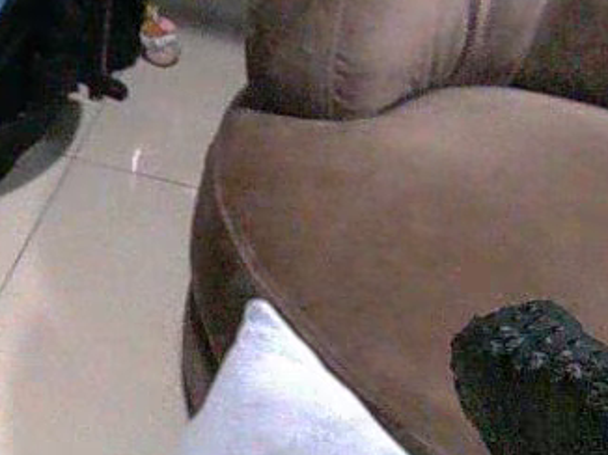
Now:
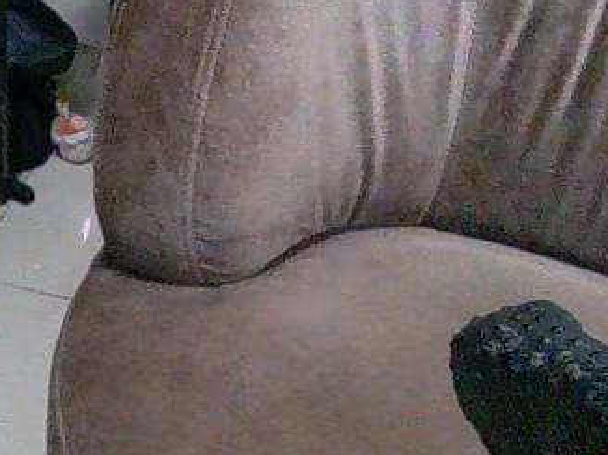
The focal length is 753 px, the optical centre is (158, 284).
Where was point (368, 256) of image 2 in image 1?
[467, 104]
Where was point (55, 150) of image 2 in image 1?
[142, 52]
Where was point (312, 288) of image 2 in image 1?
[424, 123]
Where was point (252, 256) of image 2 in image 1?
[375, 96]
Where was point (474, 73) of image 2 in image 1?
out of view
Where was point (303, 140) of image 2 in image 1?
out of view
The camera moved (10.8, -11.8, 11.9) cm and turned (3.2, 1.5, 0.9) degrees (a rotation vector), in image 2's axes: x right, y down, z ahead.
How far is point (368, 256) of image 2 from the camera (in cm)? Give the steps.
Match in image 1: (467, 104)
Lens distortion: small
Without the rotation = (467, 104) rotated by (-3.2, -1.5, -0.9) degrees = (438, 145)
Shift in y = 145 − 256 = -111 px
Pixels from centre = 145 − 284 = -139 px
Depth = (focal length × move down − pixels from centre × move ahead) ÷ shift = (753 × (-11.8) − (-139) × 11.9) ÷ (-111) = (-8885.4 − (-1654.1)) ÷ (-111) = -7231.3 ÷ (-111) = 65.1 cm
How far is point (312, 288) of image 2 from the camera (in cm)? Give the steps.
Match in image 1: (424, 123)
Lens distortion: small
Without the rotation = (424, 123) rotated by (-3.2, -1.5, -0.9) degrees = (397, 164)
Shift in y = 164 − 288 = -124 px
Pixels from centre = 164 − 284 = -120 px
Depth = (focal length × move down − pixels from centre × move ahead) ÷ shift = (753 × (-11.8) − (-120) × 11.9) ÷ (-124) = (-8885.4 − (-1428)) ÷ (-124) = -7457.4 ÷ (-124) = 60.1 cm
